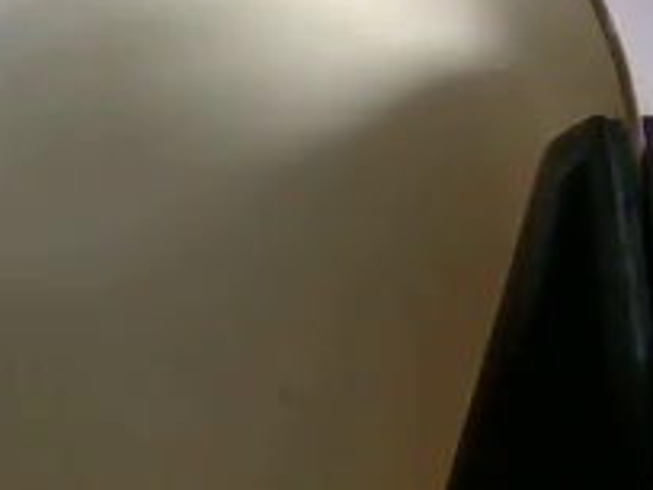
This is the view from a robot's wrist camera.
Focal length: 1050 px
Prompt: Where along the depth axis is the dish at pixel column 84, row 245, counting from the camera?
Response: The camera is 0.166 meters from the dish at pixel column 84, row 245.

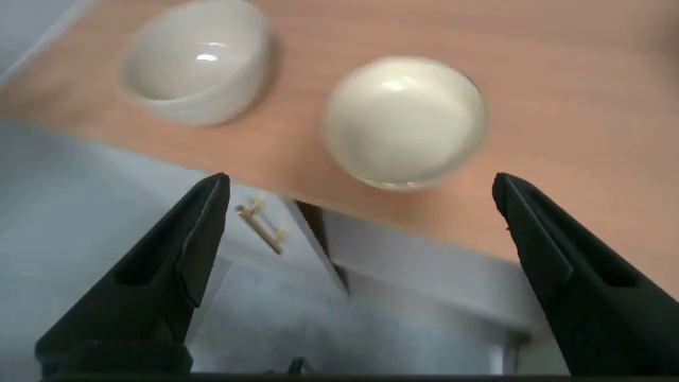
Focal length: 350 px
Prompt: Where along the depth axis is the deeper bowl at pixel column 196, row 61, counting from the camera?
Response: The camera is 0.385 meters from the deeper bowl at pixel column 196, row 61.

